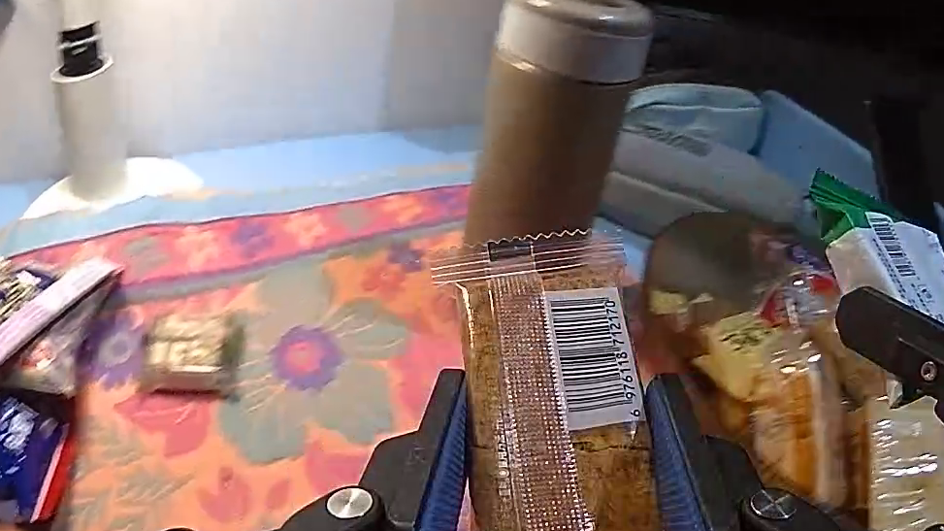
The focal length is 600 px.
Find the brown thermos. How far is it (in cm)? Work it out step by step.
Location: (550, 123)
Edge pixels: (484, 106), (619, 132)
Span in pixels = sqrt((619 - 484)^2 + (132 - 106)^2) = 137 px
Real span ≈ 6.6 cm
Depth = focal length * real span / span in pixels = 600 * 6.6 / 137 = 28.9 cm
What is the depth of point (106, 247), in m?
0.304
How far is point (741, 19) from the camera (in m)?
0.529
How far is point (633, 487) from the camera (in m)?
0.104
